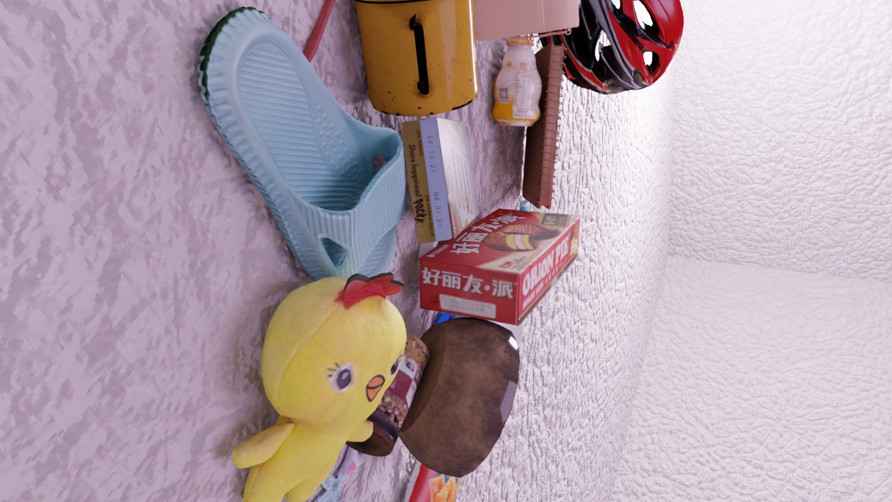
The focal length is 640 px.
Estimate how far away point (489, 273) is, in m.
0.707
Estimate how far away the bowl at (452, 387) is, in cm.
65.3
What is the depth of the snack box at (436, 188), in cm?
61.7
